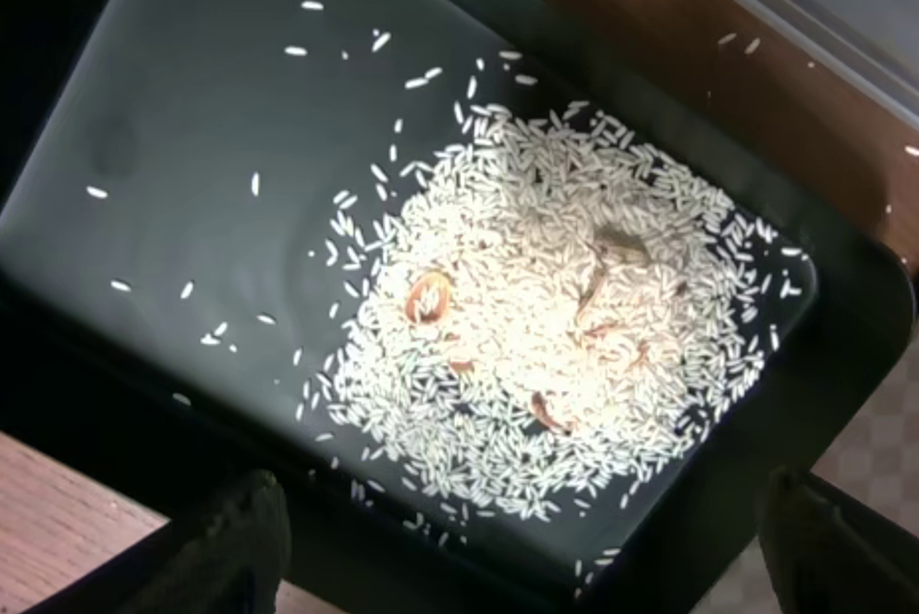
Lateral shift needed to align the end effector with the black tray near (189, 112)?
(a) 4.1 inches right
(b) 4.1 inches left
(b)

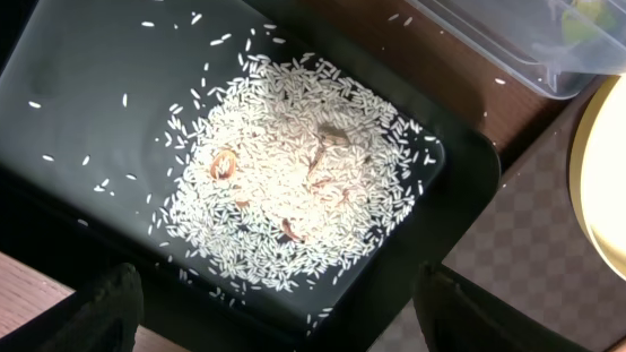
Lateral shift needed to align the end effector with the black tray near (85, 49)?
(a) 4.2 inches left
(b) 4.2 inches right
(a)

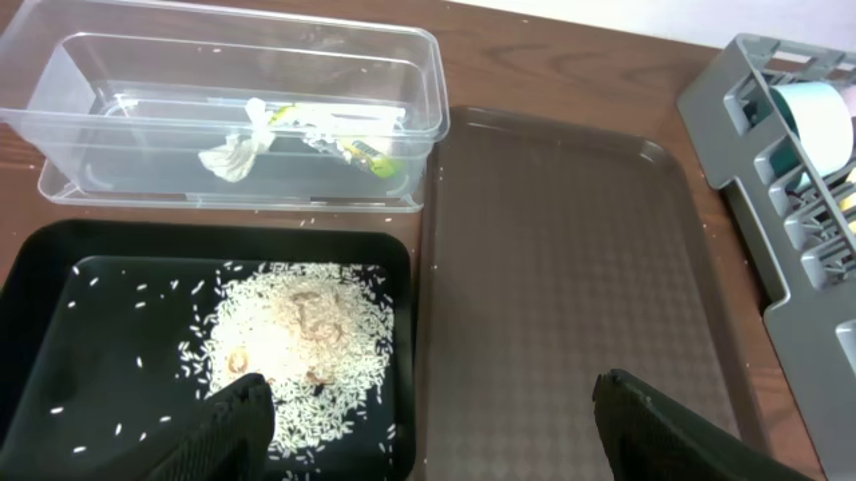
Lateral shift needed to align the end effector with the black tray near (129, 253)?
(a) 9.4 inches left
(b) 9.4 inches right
(a)

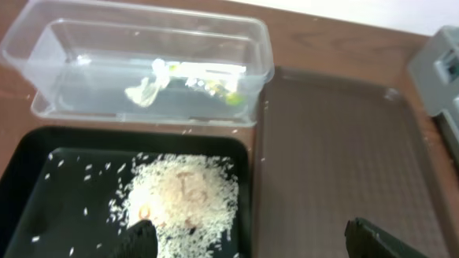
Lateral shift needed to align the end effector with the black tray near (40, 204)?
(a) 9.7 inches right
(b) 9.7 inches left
(b)

